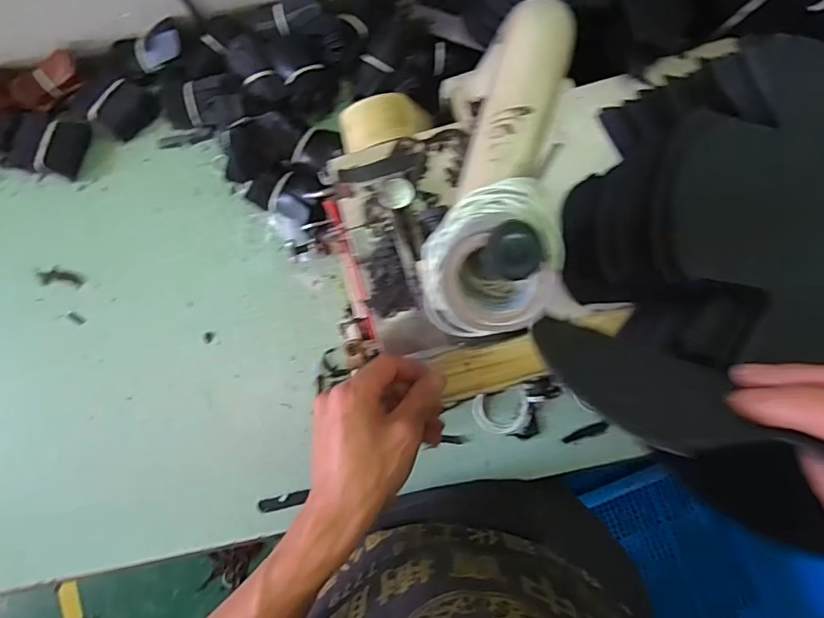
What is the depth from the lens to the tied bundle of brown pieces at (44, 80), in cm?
53.5
